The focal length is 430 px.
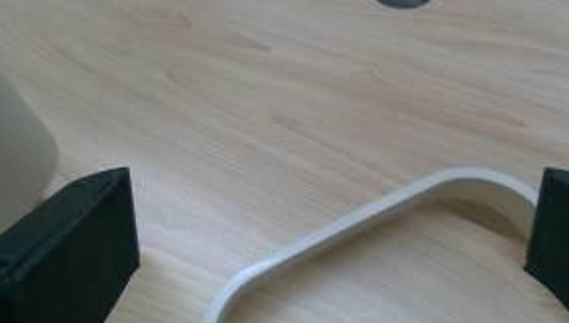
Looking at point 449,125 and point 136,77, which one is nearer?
point 449,125

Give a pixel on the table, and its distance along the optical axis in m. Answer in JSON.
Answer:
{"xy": [272, 58], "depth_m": 0.306}

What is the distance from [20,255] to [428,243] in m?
0.20

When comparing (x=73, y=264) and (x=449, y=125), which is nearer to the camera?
(x=73, y=264)

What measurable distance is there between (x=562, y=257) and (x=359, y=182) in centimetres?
16.2

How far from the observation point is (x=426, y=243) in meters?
0.22

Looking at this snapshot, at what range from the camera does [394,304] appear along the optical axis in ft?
0.68

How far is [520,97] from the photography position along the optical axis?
26.6 cm

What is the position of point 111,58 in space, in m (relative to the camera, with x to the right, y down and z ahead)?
(-0.130, -0.078, 0.324)

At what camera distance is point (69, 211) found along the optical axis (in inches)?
2.93

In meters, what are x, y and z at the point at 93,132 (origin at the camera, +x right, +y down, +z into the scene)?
(-0.126, -0.019, 0.285)

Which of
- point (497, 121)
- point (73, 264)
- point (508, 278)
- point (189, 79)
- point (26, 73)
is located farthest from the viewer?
point (26, 73)

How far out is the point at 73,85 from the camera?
1.021 feet

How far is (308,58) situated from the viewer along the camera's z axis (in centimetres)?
30.3

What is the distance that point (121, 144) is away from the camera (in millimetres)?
277

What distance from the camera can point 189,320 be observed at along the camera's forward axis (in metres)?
0.21

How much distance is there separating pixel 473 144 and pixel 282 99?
122 mm

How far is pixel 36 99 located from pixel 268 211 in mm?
195
